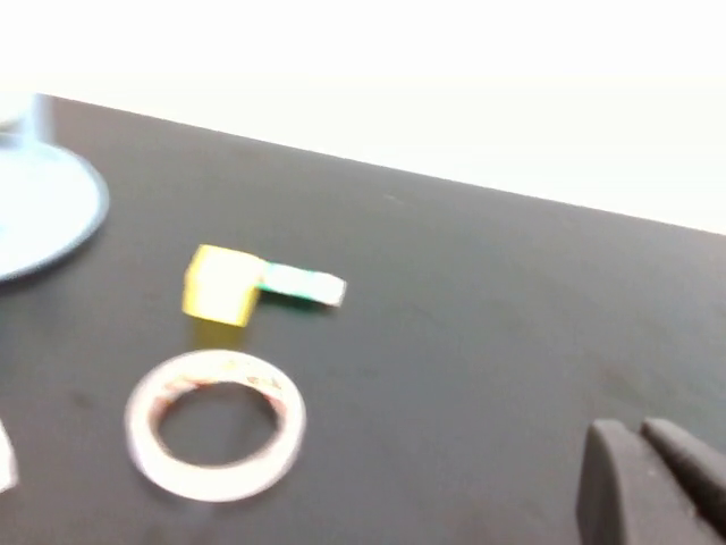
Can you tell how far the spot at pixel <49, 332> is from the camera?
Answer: The depth is 0.454 m.
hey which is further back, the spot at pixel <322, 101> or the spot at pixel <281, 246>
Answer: Probably the spot at pixel <322, 101>.
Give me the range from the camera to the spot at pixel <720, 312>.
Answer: 0.615 m from the camera.
